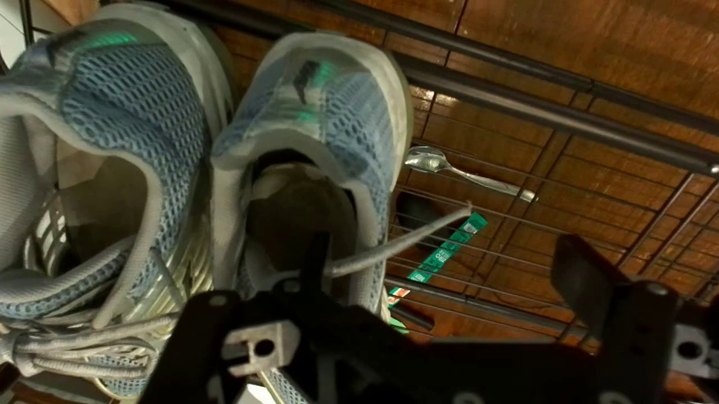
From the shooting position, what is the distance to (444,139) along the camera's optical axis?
567 mm

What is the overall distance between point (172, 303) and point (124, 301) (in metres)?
0.03

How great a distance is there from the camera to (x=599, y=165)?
1.865 ft

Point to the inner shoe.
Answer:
(365, 111)

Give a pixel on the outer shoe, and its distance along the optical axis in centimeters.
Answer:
[135,90], 15.9 centimeters

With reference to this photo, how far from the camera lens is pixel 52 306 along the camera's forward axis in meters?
0.17

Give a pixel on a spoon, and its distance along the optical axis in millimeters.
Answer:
[466, 175], 589 millimeters

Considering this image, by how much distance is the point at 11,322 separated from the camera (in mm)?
168

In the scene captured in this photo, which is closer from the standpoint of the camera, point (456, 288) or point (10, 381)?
point (10, 381)

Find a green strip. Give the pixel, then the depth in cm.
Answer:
[443,255], 66.2 cm

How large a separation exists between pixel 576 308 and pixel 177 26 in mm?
202

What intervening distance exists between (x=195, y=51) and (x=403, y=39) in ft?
1.10

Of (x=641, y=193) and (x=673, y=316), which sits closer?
(x=673, y=316)

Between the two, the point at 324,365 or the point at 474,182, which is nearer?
the point at 324,365

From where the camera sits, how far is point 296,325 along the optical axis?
10.4cm

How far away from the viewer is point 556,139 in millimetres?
556

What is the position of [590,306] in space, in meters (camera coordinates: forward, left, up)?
(0.133, -0.074, -0.033)

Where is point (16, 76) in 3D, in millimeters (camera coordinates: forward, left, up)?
(142, 119, 44)

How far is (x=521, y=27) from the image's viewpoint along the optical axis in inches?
19.19

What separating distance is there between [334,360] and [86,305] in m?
0.14

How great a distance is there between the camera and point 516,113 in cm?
22.5
